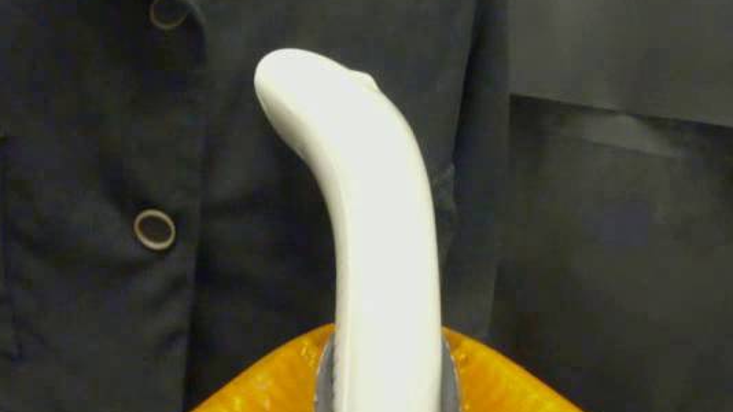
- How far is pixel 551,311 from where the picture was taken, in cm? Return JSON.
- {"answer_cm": 56.6}
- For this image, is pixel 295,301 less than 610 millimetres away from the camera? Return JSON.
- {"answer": true}
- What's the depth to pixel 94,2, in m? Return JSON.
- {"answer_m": 0.164}
